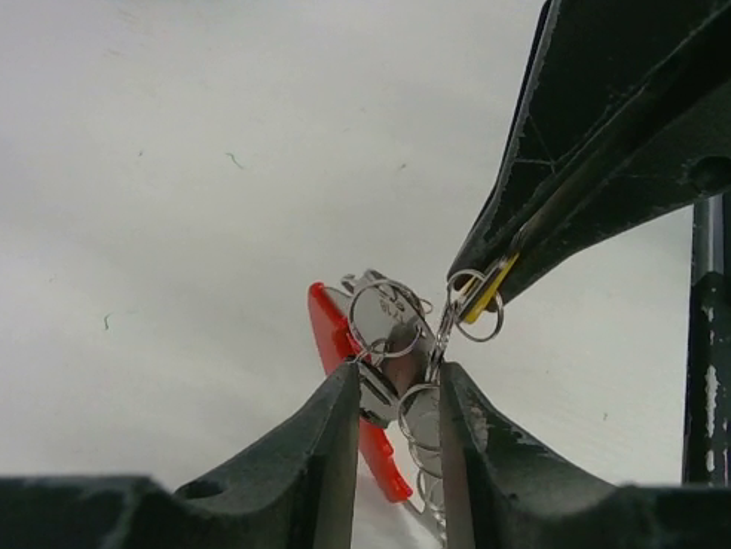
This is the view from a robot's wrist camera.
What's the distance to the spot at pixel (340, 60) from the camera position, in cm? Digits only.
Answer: 46.5
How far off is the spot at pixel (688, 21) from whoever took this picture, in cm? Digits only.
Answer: 7.0
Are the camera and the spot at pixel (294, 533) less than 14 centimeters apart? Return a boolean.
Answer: True
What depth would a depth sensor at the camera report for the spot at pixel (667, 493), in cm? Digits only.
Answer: 3.2
